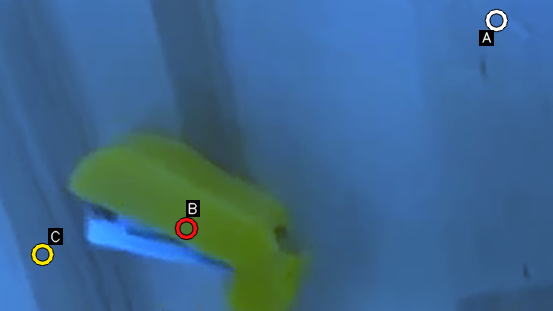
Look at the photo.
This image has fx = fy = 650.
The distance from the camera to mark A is 11.3 centimeters.
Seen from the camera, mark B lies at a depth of 11.2 centimeters.
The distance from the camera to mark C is 13.5 centimeters.
